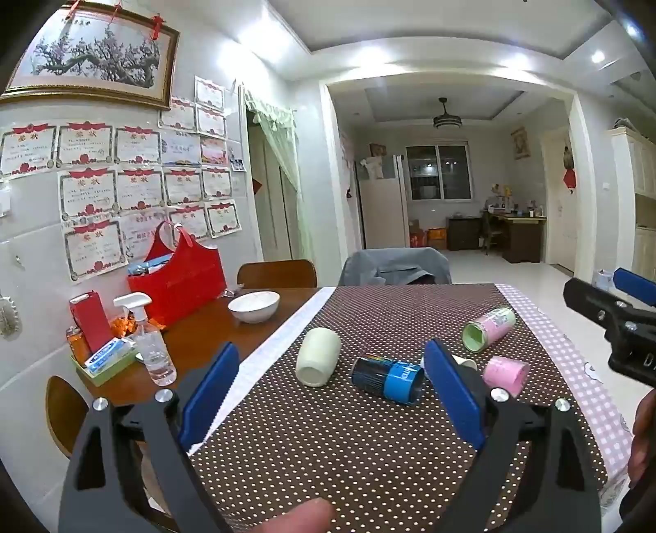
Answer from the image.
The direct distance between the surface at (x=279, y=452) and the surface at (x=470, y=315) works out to 0.57 m.
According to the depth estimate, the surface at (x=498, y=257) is 3.63 m from the camera.
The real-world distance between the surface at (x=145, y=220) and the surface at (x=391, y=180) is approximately 3.57 m.
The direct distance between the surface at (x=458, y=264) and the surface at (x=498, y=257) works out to 0.89 m.
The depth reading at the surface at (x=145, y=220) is 0.85 m.
